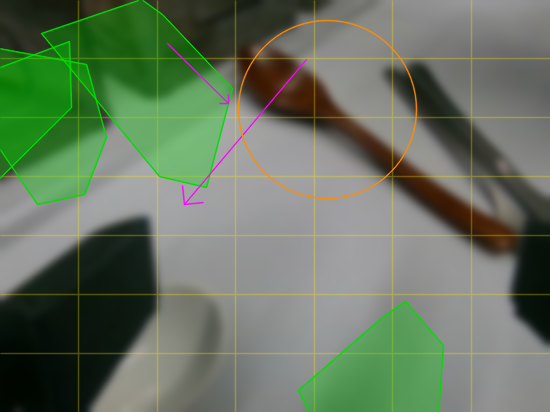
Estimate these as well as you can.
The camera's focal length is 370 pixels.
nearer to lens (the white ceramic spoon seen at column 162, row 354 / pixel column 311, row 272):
white ceramic spoon seen at column 162, row 354
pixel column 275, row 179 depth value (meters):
0.182
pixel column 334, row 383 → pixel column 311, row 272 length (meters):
0.043
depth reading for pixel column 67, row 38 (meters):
0.162
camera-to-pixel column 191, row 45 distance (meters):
0.216
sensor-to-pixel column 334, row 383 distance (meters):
0.122
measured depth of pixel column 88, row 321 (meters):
0.066
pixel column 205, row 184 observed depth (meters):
0.177
